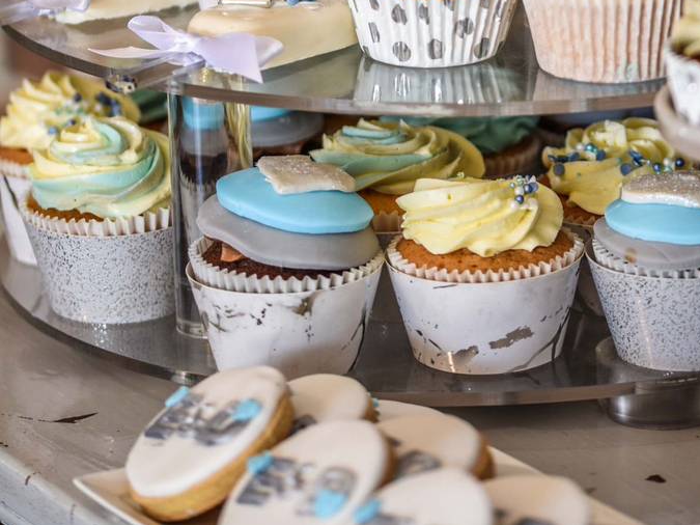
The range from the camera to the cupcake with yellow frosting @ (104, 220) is 91.6 centimeters.
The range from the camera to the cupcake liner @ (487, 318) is 84.6 centimeters.
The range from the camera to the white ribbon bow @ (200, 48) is 83.8 centimeters.
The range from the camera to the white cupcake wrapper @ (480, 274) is 84.0 centimeters.
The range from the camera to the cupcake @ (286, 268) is 84.2 centimeters.
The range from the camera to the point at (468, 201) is 85.0 centimeters.
